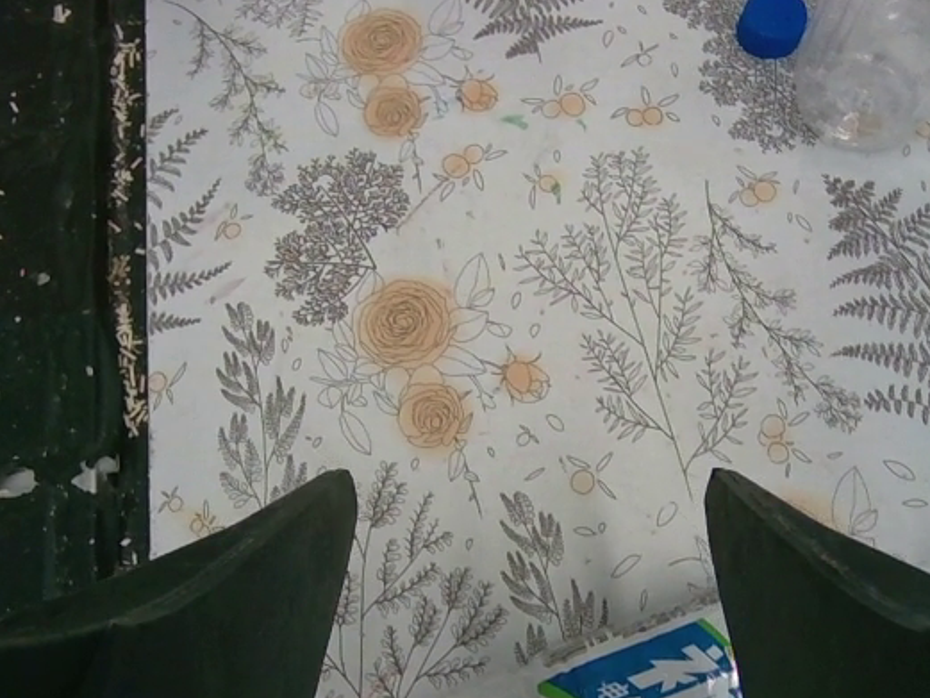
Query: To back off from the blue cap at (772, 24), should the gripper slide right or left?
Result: Left
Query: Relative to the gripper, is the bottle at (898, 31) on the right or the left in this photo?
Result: Right
